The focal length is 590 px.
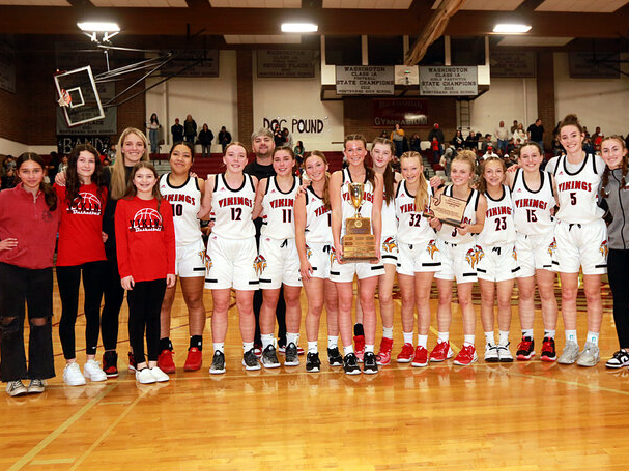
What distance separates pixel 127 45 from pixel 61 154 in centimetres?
510

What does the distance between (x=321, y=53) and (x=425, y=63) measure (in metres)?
4.12

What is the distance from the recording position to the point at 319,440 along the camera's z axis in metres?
3.20

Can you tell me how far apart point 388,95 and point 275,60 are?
210 inches

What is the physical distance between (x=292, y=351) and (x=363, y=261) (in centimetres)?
106

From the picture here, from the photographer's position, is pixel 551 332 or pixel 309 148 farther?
pixel 309 148

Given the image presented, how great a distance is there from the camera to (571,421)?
3.32 meters

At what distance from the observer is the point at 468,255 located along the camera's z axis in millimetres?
4784

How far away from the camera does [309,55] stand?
25560 millimetres

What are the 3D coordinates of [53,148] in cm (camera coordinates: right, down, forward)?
(-1064, -356, 2506)

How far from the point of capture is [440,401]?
380cm

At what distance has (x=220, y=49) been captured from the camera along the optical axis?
24697 mm

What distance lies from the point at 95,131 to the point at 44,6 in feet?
23.5

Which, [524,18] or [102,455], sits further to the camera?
[524,18]

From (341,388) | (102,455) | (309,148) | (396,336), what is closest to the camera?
(102,455)

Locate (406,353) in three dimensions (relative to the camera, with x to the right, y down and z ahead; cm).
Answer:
(77, 99, 488)

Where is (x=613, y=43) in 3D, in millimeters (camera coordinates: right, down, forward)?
(12727, -8158, 24234)

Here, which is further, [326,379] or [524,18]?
[524,18]

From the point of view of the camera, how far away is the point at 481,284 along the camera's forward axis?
4856 mm

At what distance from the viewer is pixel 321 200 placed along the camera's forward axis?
4.73 metres

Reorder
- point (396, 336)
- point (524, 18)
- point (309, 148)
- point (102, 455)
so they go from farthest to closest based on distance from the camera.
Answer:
1. point (309, 148)
2. point (524, 18)
3. point (396, 336)
4. point (102, 455)

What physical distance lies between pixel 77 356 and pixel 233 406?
2.49 meters

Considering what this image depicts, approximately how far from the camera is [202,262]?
488 centimetres
